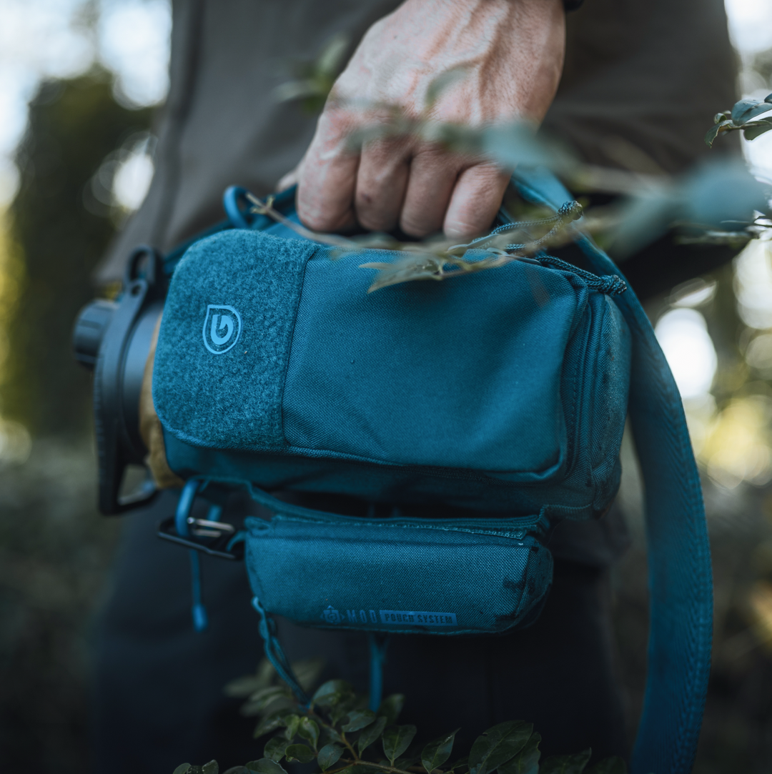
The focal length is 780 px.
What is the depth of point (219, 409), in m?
0.397
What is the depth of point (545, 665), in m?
0.443
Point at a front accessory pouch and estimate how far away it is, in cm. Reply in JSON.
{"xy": [382, 564], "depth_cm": 38.2}
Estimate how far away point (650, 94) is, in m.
0.506
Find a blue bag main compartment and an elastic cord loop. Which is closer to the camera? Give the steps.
Blue bag main compartment: pixel (393, 380), depth ~ 36.8 cm
Elastic cord loop: pixel (278, 653), depth ~ 41.9 cm
Depths: 36.8 < 41.9
Answer: blue bag main compartment
